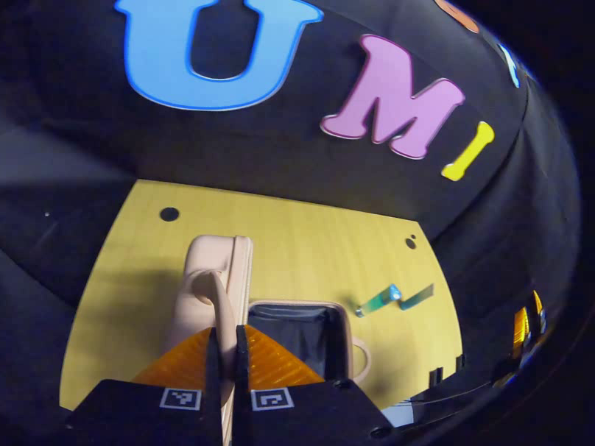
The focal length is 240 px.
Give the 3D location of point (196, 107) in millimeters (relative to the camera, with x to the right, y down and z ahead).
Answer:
(-171, -248, 357)

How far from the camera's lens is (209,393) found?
58 mm

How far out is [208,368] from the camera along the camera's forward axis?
3.01 inches

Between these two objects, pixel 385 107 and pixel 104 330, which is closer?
pixel 104 330

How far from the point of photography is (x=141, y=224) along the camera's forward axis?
468mm

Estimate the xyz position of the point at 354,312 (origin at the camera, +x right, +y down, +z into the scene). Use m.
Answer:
(0.157, 0.249, 0.548)

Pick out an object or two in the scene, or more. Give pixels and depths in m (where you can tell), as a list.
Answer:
- suitcase handle (213, 299)
- blue-green bottle (375, 301): 0.506 m

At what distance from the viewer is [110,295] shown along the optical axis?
328 millimetres

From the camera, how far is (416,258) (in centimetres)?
79.0

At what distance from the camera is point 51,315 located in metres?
0.313

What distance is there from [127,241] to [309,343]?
0.468 metres

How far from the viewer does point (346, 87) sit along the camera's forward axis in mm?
391

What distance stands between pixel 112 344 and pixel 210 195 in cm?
49.5

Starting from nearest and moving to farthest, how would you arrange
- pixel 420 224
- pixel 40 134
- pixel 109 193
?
pixel 40 134 < pixel 109 193 < pixel 420 224

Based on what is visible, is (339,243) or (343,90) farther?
(339,243)

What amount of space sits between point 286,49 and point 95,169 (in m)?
0.559

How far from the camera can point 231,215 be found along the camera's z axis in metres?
0.600

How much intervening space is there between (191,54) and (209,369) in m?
0.442
